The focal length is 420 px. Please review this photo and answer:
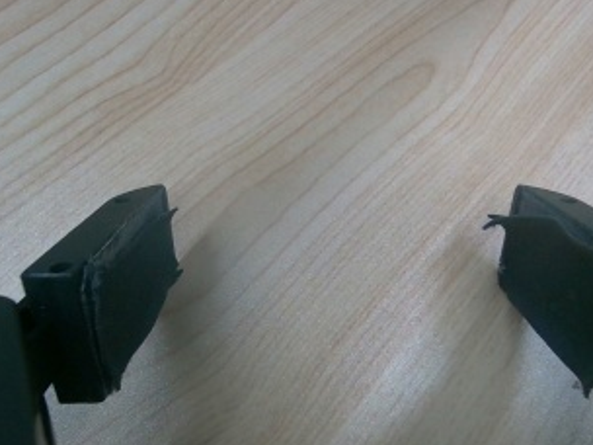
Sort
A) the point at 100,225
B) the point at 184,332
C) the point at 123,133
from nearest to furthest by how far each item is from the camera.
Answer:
the point at 100,225
the point at 184,332
the point at 123,133

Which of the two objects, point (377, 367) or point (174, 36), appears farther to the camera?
point (174, 36)

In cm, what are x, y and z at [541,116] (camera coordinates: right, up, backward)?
(7.1, 3.1, -12.0)

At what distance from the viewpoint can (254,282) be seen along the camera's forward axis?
0.102 m

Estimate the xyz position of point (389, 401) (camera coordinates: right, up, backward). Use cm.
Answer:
(2.0, -3.9, -9.1)

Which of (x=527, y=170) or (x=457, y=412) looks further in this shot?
(x=527, y=170)

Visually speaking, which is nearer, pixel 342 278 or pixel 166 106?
pixel 342 278

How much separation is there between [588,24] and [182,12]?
13.2 cm

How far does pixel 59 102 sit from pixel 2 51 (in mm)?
29

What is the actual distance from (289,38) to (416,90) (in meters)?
0.043

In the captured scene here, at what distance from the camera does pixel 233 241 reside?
0.349ft

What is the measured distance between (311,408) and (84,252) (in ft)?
0.184

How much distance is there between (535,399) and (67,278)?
96mm

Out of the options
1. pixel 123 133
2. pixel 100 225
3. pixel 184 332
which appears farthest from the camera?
pixel 123 133

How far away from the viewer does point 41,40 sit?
13.5 centimetres

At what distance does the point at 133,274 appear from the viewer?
0.077 m

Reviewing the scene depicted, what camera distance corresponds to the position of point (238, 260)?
4.11 inches

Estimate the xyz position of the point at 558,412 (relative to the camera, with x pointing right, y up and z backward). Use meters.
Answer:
(0.057, -0.041, -0.090)

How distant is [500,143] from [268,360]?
0.085 m

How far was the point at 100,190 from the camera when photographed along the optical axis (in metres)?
0.114

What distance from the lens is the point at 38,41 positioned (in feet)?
0.441

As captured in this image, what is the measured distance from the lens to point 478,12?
137 mm

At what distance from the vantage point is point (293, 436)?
0.292ft
